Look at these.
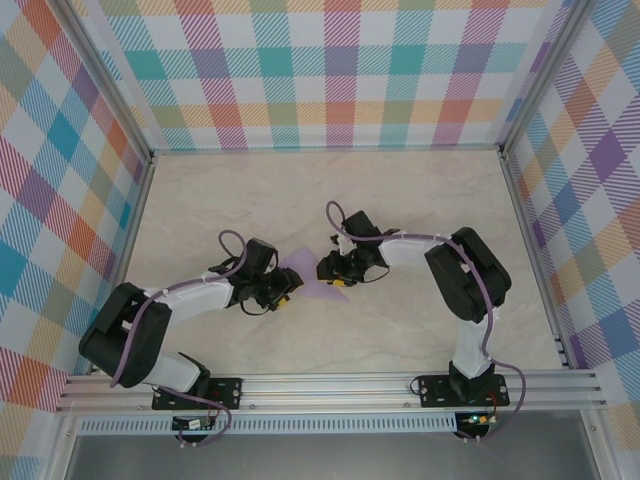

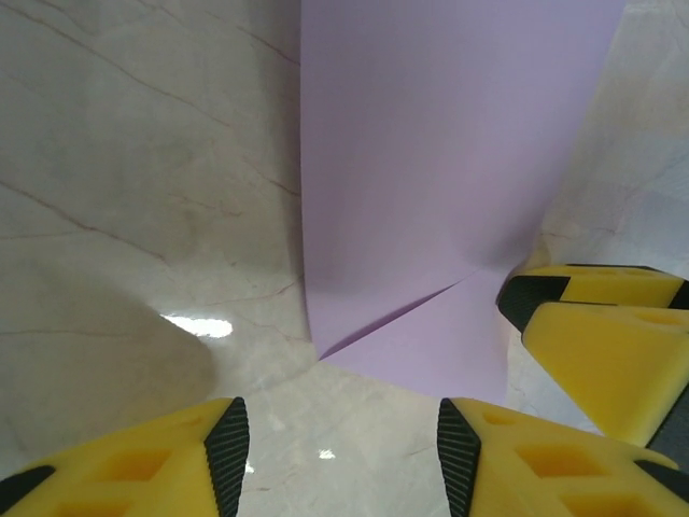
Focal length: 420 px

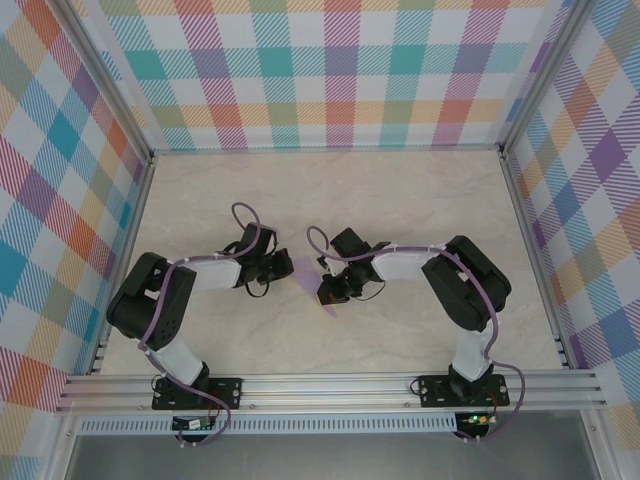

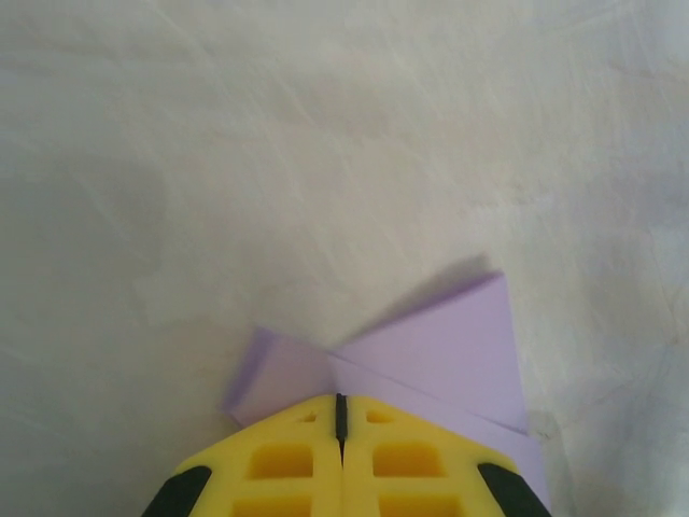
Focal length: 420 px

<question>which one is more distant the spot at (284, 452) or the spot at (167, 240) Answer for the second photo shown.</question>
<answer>The spot at (284, 452)</answer>
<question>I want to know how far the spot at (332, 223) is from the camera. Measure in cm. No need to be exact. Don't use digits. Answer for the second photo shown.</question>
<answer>Ten centimetres</answer>
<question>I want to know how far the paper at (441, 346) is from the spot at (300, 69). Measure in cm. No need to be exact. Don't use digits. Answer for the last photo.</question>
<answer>Eight centimetres</answer>
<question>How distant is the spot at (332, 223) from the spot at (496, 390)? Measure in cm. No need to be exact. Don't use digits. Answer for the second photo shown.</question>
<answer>Fifteen centimetres</answer>
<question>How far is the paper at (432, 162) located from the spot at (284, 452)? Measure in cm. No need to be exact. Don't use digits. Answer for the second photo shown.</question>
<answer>Nine centimetres</answer>
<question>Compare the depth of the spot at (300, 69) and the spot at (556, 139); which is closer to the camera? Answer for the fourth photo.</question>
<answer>The spot at (300, 69)</answer>
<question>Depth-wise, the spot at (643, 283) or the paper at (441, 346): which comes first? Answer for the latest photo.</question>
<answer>The paper at (441, 346)</answer>
